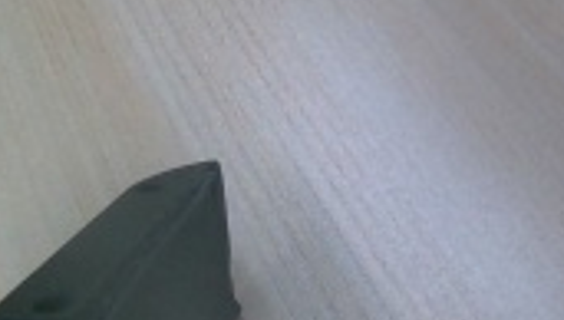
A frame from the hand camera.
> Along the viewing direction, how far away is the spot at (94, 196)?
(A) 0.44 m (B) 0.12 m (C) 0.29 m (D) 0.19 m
(B)
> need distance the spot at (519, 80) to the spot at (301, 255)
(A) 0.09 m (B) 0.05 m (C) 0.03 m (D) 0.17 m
(B)
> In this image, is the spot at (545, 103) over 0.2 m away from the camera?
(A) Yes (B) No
(B)
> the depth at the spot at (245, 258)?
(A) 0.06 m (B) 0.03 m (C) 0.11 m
(C)
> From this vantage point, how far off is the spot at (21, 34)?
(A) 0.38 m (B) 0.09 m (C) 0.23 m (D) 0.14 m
(D)
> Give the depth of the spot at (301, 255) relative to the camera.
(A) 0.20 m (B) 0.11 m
(B)
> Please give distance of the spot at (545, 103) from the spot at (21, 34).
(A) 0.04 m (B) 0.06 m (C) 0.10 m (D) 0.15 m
(C)
